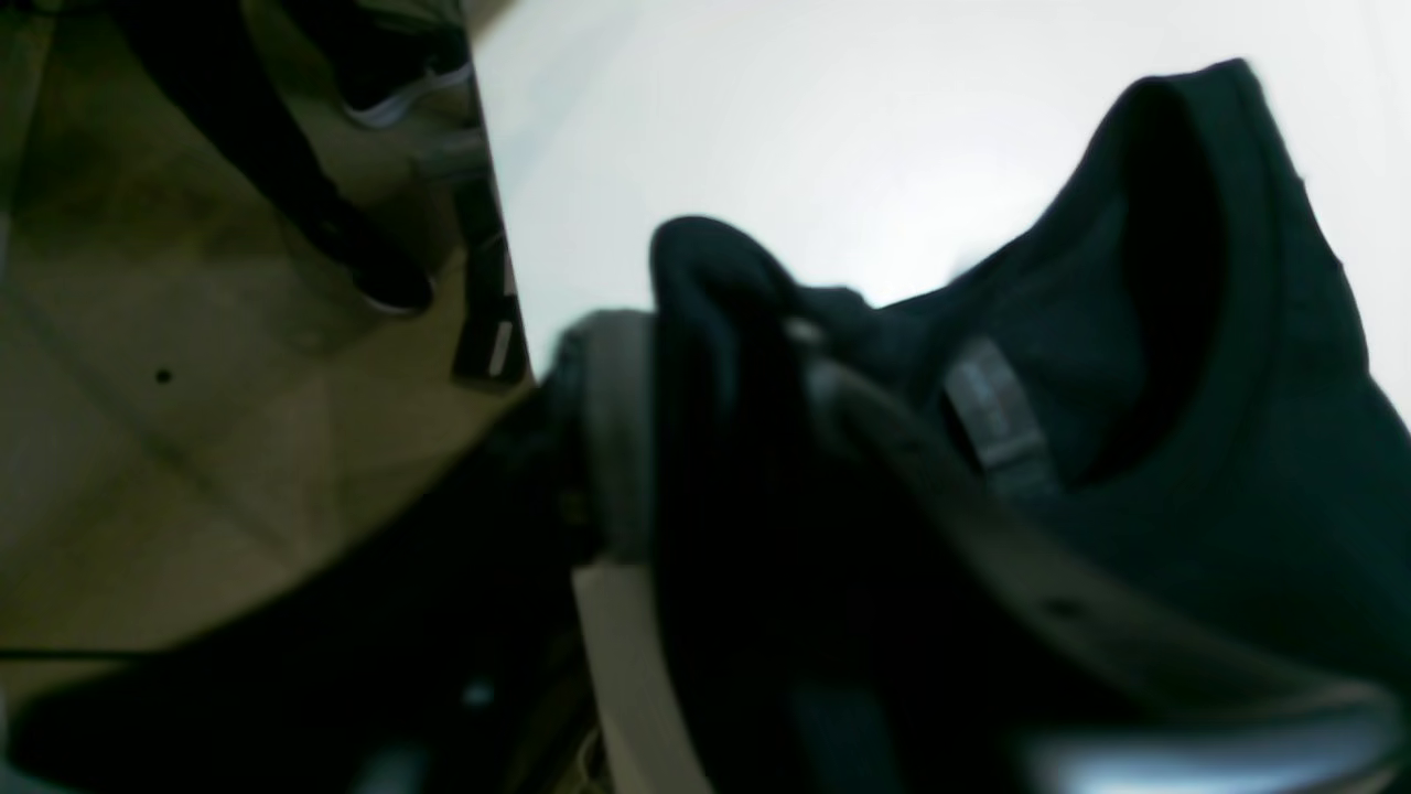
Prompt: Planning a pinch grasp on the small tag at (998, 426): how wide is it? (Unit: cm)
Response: 2.0

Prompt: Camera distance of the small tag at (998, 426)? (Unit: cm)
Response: 17.0

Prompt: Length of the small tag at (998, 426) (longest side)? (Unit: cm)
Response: 4.6

